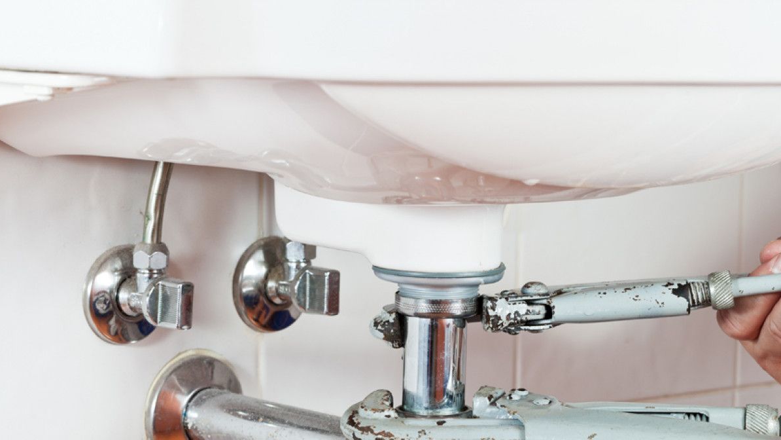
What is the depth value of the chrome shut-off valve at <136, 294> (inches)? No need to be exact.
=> The depth is 34 in.
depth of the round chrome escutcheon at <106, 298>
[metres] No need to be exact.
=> That's 0.88 m.
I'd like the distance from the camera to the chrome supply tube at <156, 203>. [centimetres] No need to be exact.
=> The chrome supply tube at <156, 203> sits about 86 cm away.
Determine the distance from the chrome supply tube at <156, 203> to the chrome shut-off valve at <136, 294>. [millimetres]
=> 54 mm or so.
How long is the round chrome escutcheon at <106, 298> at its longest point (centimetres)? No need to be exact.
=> I'd guess 5 cm.
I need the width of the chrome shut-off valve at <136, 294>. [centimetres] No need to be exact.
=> I'd put it at 6 cm.
